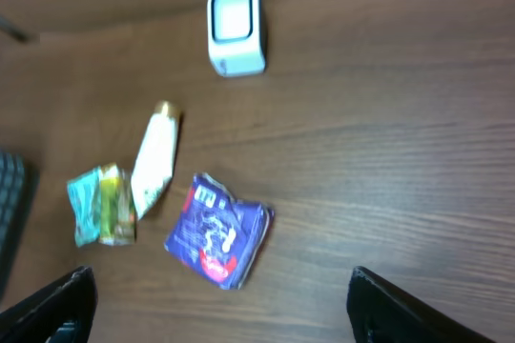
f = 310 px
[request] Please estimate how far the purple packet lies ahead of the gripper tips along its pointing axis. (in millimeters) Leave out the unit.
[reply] 274
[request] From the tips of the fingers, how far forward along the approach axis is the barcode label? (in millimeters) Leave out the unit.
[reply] 323
